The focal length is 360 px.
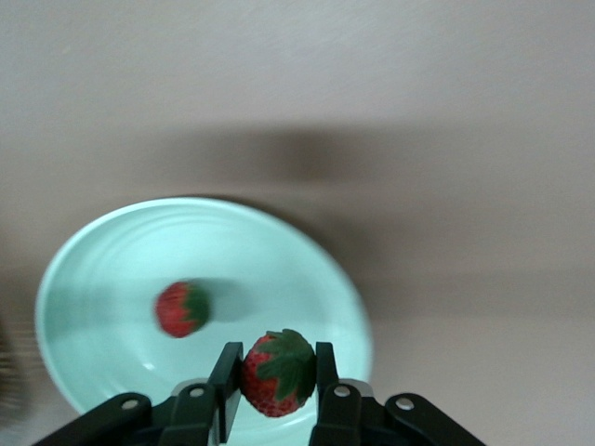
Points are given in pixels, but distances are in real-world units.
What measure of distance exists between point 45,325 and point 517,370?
0.304m

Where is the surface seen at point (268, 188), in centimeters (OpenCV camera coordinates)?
(-1.8, -2.2, 20.4)

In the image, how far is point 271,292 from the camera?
0.730ft

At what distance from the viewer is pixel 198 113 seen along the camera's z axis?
0.628 ft

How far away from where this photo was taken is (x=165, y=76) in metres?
0.185

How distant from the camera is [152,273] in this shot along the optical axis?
8.76 inches

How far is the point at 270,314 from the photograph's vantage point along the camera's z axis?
9.01 inches

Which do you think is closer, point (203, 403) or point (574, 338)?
point (203, 403)

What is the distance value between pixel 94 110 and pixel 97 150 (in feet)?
0.073

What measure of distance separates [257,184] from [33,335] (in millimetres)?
196

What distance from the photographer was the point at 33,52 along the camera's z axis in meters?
0.184

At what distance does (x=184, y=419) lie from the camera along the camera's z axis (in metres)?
0.098

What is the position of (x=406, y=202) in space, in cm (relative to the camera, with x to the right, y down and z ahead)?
(6.0, -1.4, 20.4)

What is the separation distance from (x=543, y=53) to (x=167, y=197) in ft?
0.688

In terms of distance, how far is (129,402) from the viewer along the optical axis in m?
0.107

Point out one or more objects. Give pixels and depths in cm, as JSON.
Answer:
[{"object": "strawberry", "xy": [277, 373], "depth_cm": 13.5}]

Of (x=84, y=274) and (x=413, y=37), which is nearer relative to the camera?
(x=413, y=37)
